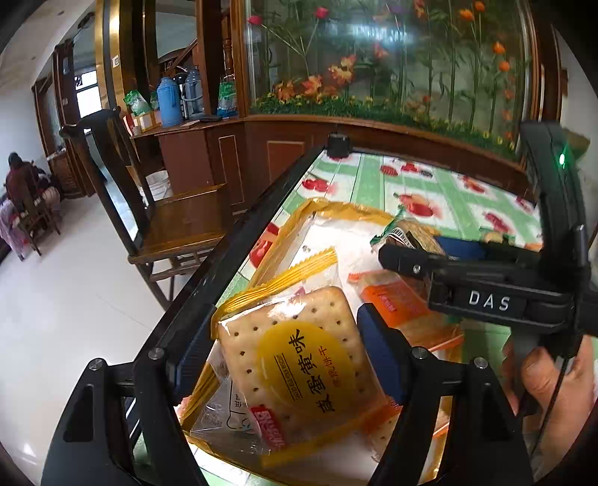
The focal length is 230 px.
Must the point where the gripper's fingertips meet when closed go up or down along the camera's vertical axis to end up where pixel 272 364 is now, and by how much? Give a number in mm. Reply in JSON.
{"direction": "down", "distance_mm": 21}

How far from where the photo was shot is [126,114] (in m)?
1.25

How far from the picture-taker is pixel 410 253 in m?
0.13

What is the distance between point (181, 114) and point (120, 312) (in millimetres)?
1329

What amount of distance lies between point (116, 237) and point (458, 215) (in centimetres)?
220.1

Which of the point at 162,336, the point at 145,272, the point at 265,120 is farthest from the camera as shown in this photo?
the point at 265,120

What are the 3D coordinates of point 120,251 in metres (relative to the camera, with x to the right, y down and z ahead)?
(-1.313, 0.048, 1.466)

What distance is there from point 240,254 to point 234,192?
1.31 m

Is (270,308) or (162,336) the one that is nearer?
(270,308)

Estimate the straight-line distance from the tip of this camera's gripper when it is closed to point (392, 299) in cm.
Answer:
11.0

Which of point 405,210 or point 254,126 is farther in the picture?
point 254,126

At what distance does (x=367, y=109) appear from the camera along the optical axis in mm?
1053

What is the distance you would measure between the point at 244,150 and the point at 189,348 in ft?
4.70

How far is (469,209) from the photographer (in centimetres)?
36.6

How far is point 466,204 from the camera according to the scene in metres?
0.38

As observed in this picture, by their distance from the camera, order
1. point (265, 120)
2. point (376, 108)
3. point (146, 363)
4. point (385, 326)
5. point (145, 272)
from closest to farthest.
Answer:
point (146, 363)
point (385, 326)
point (145, 272)
point (376, 108)
point (265, 120)

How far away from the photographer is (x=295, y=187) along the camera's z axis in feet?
1.31

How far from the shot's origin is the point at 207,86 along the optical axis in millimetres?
1112

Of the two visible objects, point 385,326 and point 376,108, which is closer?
point 385,326

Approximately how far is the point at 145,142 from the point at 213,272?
1883 mm

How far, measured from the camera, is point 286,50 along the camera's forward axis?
3.100 feet

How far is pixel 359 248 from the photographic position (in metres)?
0.29

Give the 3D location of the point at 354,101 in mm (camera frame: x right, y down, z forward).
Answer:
(367, -792, 1051)

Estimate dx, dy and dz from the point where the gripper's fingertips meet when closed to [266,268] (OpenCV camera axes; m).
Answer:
(-0.019, -0.013, 0.081)

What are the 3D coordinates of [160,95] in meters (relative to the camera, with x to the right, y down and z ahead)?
(-0.839, -0.990, 1.108)

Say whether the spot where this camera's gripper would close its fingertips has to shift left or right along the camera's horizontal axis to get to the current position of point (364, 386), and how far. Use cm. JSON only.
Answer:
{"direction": "right", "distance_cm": 3.7}

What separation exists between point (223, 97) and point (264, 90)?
25.4cm
